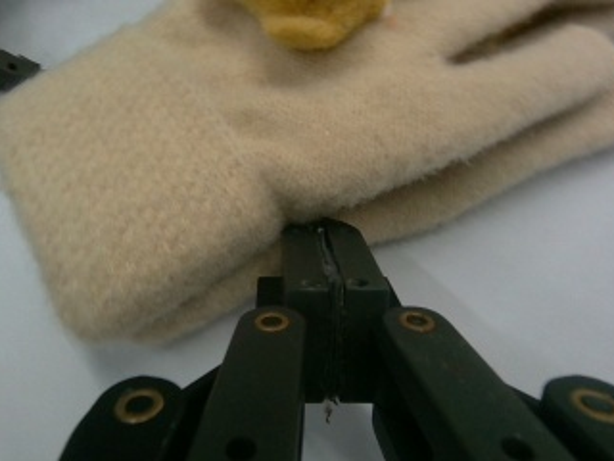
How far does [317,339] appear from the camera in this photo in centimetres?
7.4

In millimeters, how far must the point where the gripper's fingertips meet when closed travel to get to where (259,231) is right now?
27

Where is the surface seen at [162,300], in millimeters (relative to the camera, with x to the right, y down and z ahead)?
(-30, 15, 85)

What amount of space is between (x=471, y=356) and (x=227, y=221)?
2.33 inches

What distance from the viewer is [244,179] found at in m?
0.102

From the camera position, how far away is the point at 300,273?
7.7cm

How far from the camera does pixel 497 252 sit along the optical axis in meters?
0.118

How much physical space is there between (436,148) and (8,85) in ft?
0.479

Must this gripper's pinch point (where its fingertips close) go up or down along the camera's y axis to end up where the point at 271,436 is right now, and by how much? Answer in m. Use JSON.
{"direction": "down", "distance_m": 0.017}

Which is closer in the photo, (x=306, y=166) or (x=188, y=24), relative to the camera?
(x=306, y=166)

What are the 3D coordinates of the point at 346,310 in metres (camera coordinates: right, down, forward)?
(0.007, 0.014, 0.073)

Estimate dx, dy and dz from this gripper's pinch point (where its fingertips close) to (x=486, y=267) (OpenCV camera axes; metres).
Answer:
(0.046, 0.004, 0.003)

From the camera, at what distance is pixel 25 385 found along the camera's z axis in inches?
4.35

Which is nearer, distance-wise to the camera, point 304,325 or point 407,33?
point 304,325

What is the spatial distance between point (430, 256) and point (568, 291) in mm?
35

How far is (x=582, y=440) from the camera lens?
53 millimetres

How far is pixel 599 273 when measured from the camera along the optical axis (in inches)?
4.44

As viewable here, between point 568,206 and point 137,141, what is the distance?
0.388 ft

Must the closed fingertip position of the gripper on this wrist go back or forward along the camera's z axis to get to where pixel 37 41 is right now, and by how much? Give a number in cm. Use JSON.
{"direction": "forward", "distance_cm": 7.0}

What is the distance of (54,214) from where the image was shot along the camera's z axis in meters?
0.100

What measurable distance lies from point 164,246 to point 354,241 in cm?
4.5

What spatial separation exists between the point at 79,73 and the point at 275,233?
0.066 m

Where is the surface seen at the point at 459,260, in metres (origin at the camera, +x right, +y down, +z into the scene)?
(0.042, 0.008, 0.117)

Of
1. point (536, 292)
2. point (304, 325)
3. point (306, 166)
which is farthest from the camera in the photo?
point (536, 292)

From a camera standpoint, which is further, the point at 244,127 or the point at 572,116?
the point at 572,116

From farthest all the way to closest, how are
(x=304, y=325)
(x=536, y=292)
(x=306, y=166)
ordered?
(x=536, y=292), (x=306, y=166), (x=304, y=325)

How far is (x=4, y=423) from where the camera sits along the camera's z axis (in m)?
0.107
